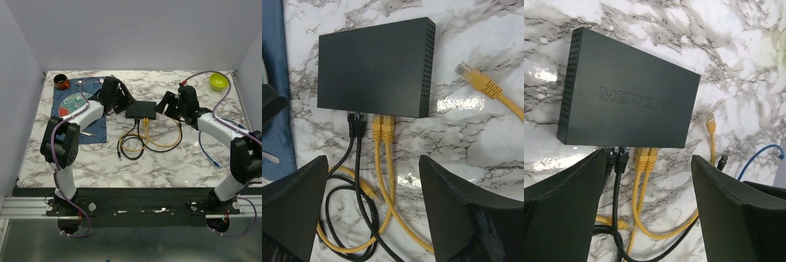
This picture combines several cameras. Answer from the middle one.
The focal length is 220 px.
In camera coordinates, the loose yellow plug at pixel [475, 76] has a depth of 18.2 cm.
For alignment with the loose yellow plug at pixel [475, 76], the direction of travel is right.
